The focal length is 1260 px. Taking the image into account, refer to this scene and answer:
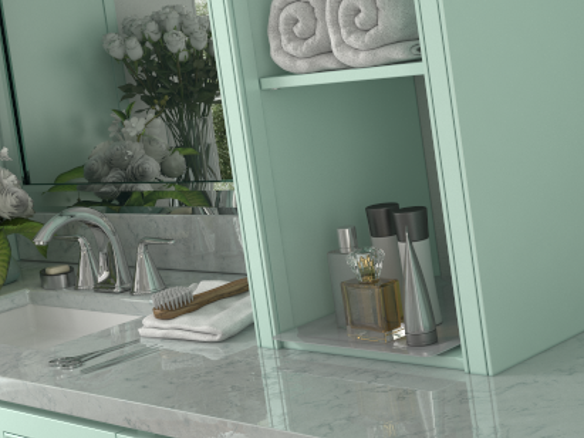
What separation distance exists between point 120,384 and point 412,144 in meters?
0.72

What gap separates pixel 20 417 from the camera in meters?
2.23

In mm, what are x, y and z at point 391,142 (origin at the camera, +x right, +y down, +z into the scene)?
(185, -141, 2332)

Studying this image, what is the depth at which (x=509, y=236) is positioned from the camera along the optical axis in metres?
1.84

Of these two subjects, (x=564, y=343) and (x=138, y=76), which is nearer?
(x=564, y=343)

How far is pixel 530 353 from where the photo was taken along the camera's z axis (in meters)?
1.88

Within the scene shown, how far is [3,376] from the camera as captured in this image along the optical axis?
2239 mm

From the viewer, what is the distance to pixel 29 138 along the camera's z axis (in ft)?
11.1

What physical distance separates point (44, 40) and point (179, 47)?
546 millimetres

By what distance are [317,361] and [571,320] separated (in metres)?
0.40

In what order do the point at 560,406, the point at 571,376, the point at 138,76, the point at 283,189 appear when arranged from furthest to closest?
the point at 138,76
the point at 283,189
the point at 571,376
the point at 560,406

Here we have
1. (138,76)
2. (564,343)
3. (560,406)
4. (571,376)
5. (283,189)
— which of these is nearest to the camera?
(560,406)

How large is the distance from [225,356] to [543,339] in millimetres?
550

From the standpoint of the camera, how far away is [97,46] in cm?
307

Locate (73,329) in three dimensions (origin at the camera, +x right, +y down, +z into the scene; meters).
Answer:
(-0.51, 0.25, 2.96)

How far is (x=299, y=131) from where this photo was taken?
7.12ft

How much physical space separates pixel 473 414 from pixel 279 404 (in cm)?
31

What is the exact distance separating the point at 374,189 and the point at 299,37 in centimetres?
39

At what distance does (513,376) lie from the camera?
5.91 feet

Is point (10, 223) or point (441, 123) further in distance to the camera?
point (10, 223)

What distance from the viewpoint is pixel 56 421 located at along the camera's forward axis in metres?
2.15

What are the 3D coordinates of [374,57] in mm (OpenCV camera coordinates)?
(126, -245, 1902)
